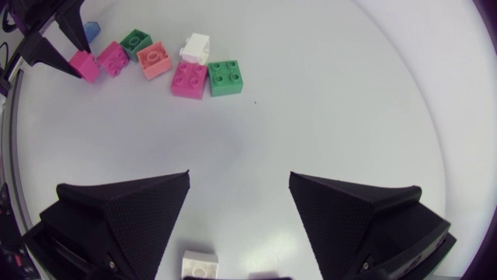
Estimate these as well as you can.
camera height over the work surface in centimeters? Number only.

16.8

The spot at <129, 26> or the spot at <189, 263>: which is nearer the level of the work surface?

spot at <129, 26>

